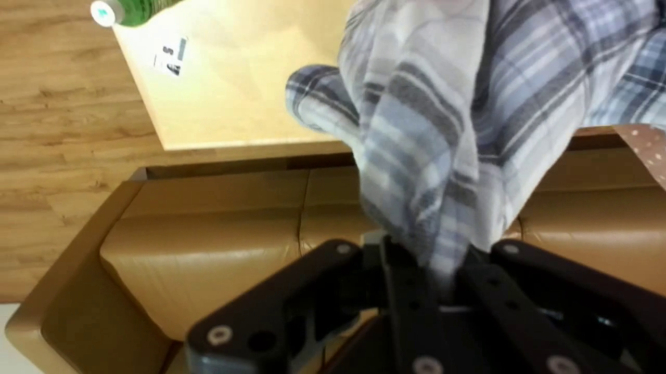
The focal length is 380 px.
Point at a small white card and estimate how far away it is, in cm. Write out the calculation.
Location: (169, 53)
Edges: (166, 73), (173, 36)
Apparent size = √((173 - 166)² + (73 - 36)²) = 38 px
Physical size ≈ 7.4 cm
Distance from the camera = focal length × physical size / apparent size = 380 × 7.4 / 38 = 74.0 cm
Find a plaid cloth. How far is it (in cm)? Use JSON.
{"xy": [500, 57], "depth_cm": 15.8}
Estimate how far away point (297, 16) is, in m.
0.675
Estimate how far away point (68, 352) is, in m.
0.981
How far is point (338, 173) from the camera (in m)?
1.247
